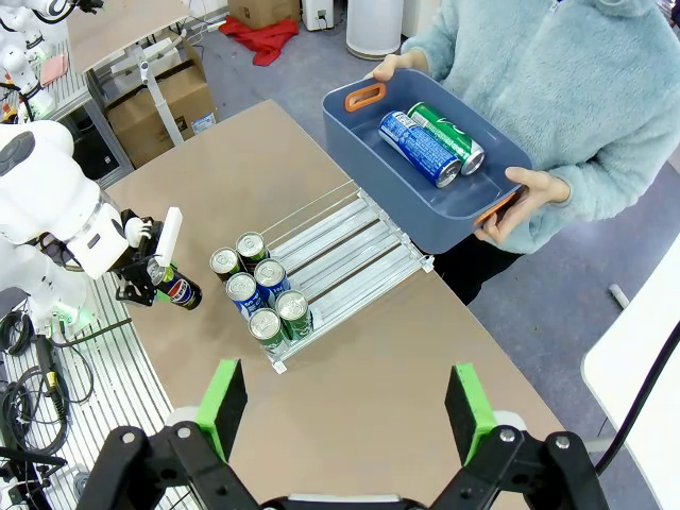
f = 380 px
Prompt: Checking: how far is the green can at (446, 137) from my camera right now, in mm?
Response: 551 millimeters.

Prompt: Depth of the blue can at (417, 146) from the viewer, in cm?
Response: 56.1 centimeters.

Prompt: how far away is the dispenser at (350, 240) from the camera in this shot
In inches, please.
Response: 32.0 inches.

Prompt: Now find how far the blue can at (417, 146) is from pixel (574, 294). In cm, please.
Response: 163.4 centimeters.

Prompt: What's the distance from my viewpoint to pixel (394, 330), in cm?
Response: 72.6 centimeters.

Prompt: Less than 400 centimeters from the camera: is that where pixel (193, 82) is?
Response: Yes.

